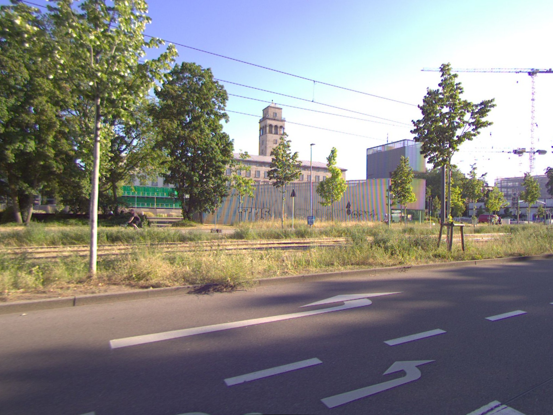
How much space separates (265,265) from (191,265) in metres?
1.57

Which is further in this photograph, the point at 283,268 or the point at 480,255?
the point at 480,255

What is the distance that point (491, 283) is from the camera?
271 inches

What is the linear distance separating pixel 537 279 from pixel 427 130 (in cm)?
527

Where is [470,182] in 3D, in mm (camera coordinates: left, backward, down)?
(-18112, -31433, -2274)

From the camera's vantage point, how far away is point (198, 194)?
33202 mm

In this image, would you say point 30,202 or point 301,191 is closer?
point 30,202

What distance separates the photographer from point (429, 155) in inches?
455

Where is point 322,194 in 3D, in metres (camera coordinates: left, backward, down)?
(-5.63, -41.06, -1.52)

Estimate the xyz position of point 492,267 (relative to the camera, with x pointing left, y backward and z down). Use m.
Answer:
(-5.60, -8.72, 1.50)

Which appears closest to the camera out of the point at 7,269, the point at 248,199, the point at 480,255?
the point at 7,269

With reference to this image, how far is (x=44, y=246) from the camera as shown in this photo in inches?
436

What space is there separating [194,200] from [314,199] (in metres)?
19.0

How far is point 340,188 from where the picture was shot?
40.1m

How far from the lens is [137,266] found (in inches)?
256

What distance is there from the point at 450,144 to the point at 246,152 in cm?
2572

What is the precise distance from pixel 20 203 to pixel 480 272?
109 ft

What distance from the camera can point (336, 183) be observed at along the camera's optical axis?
4053cm

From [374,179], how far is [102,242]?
45153 millimetres

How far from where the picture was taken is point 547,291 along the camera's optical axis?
6255mm

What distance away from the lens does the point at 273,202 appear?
1759 inches

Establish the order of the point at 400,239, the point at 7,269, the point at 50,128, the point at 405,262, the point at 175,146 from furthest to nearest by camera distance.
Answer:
the point at 175,146, the point at 50,128, the point at 400,239, the point at 405,262, the point at 7,269
